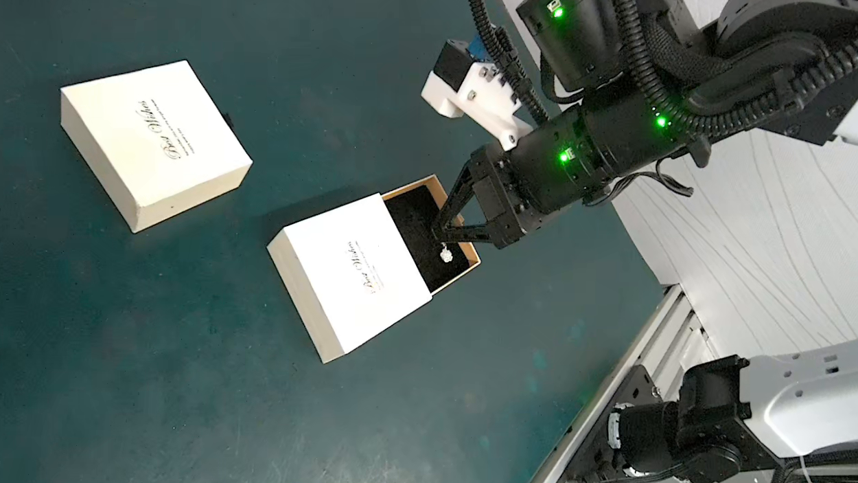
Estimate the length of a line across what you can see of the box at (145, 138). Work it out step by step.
Real size ≈ 8.2 cm
Edge pixels: (94, 173), (209, 97)
Apparent size = √((209 − 94)² + (173 − 97)²) = 138 px
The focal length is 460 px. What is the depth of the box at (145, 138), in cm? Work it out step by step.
Depth = focal length × real size / apparent size = 460 × 8.2 / 138 = 27.3 cm
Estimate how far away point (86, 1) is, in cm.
31.7
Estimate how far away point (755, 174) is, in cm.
58.1
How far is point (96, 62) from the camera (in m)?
0.307
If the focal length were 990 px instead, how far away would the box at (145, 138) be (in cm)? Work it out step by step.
Depth = focal length × real size / apparent size = 990 × 8.2 / 138 = 58.8 cm
